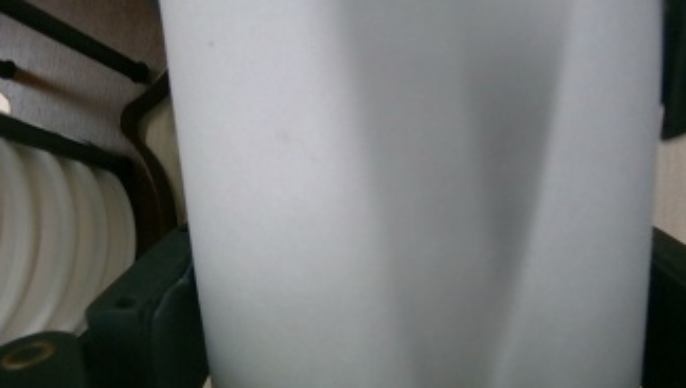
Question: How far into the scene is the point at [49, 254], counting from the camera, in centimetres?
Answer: Roughly 13.6 cm from the viewpoint.

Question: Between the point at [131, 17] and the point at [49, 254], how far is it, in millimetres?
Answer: Looks like 100 mm.

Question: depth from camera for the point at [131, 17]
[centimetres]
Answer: Close to 18.6 cm.

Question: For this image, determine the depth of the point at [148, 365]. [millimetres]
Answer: I'd say 57 mm.

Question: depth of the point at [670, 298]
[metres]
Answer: 0.061 m or so.

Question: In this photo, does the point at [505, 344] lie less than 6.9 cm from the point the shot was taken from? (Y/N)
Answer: Y

